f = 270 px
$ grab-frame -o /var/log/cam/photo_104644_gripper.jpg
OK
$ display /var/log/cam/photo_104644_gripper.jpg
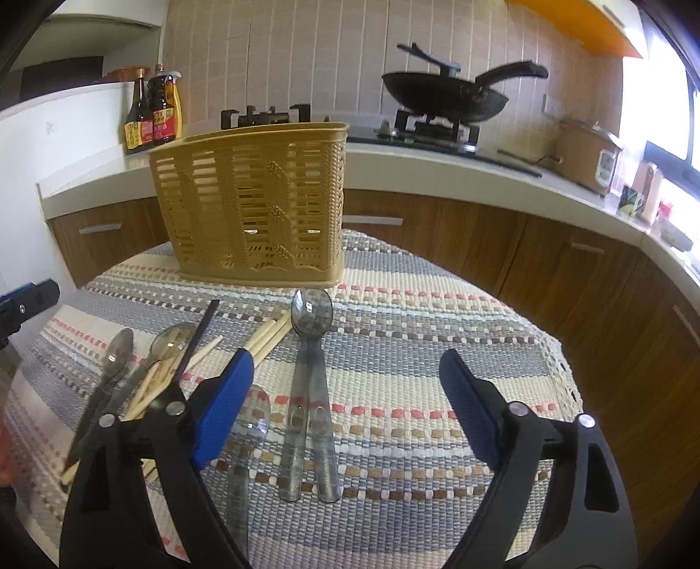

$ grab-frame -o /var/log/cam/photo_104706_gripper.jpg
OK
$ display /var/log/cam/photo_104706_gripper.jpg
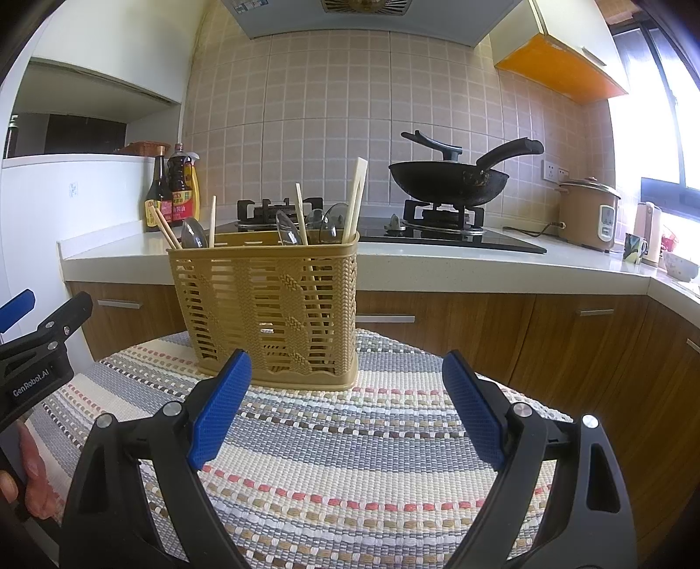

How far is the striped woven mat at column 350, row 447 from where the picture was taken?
19.1 centimetres.
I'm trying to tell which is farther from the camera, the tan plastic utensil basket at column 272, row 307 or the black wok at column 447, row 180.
That would be the black wok.
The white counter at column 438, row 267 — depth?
Around 34.8 centimetres.
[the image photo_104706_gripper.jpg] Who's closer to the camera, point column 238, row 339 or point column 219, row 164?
Going with point column 238, row 339.
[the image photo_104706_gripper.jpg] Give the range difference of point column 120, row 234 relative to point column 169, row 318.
by 16.8 centimetres
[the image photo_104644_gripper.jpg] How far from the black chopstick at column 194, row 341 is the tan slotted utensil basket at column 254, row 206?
Looks like 12.4 centimetres.
